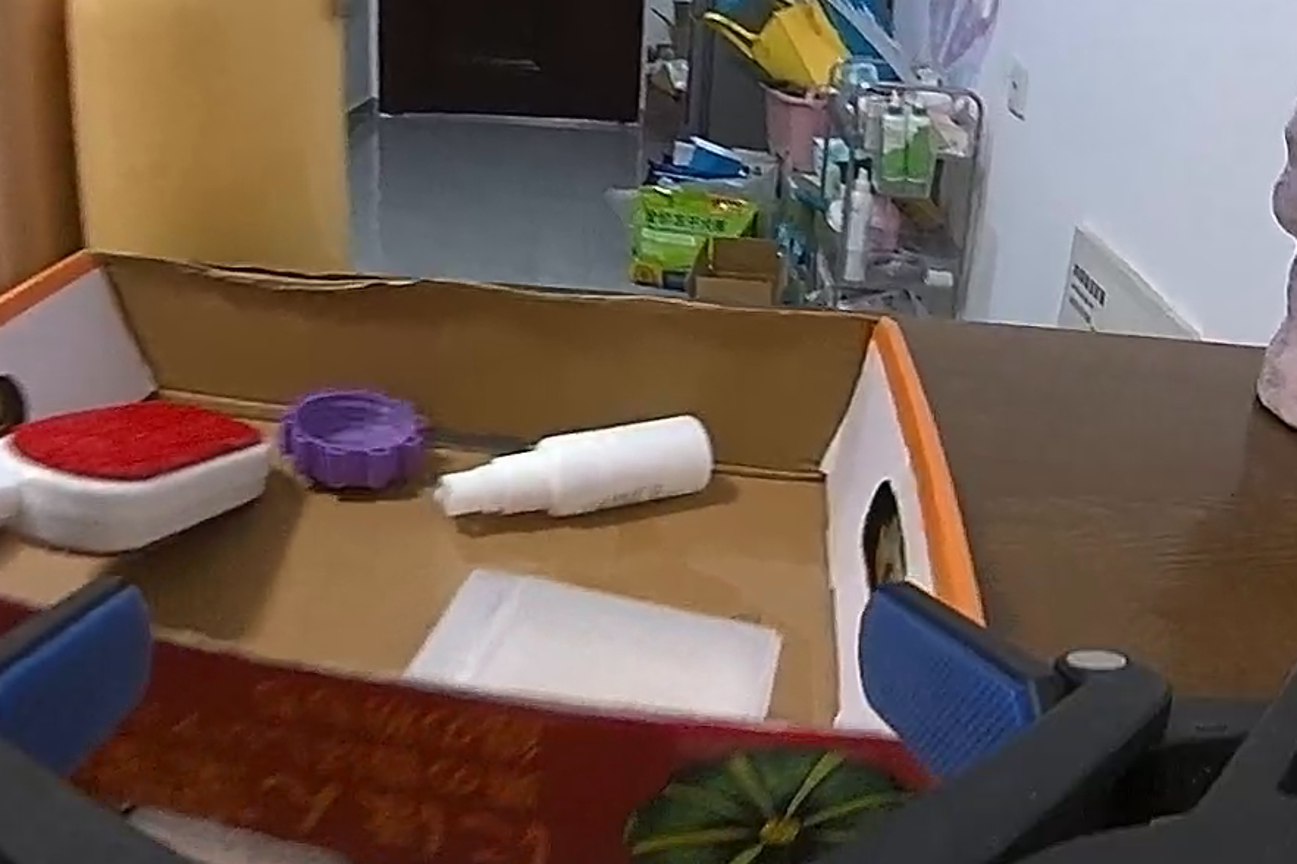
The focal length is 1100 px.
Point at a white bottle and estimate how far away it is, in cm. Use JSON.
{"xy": [566, 475], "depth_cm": 37.4}
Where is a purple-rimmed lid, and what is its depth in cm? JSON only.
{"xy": [345, 441], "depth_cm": 39.8}
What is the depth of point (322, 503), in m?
0.39
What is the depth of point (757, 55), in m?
2.61
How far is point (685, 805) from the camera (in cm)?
20.0
